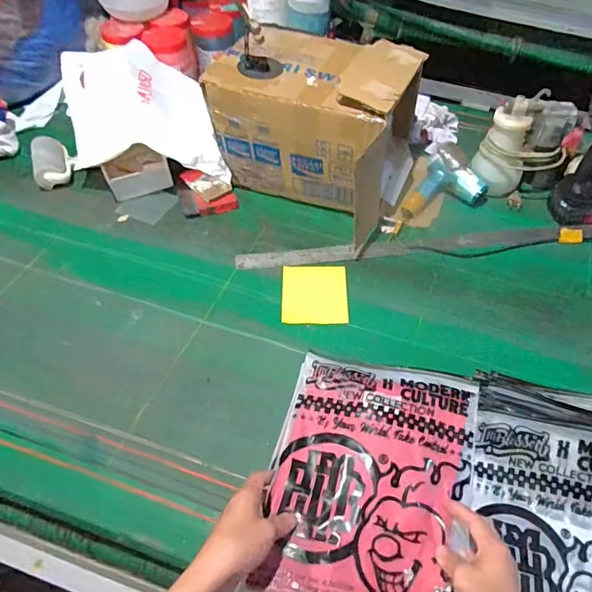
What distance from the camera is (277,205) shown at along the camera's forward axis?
957 millimetres

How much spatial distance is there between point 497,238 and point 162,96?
2.465ft

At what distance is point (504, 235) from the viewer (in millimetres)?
890

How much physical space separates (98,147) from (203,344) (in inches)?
19.30

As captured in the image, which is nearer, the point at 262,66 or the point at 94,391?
the point at 94,391

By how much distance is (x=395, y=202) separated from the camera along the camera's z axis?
0.952m

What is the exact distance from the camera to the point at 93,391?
0.733 meters

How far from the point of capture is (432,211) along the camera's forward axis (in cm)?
93.6

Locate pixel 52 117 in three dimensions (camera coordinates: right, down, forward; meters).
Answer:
(-0.586, -0.432, 1.200)

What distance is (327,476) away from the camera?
539mm

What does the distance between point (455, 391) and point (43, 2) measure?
4.140ft

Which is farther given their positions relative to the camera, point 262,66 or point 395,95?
point 262,66

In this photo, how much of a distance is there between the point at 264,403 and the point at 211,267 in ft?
0.976

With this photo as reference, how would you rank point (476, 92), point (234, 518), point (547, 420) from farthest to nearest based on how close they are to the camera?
1. point (476, 92)
2. point (547, 420)
3. point (234, 518)

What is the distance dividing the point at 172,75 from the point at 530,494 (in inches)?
42.87

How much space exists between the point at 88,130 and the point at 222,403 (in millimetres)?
641

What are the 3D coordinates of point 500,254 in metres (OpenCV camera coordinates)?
(0.397, -0.080, 0.853)

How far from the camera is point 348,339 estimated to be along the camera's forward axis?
2.472 feet

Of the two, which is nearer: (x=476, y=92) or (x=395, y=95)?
(x=395, y=95)

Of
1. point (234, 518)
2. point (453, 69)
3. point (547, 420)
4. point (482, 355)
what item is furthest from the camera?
point (453, 69)

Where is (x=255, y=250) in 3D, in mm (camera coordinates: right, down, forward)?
(-74, -87, 901)

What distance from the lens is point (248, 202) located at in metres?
0.965

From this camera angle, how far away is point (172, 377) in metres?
0.731
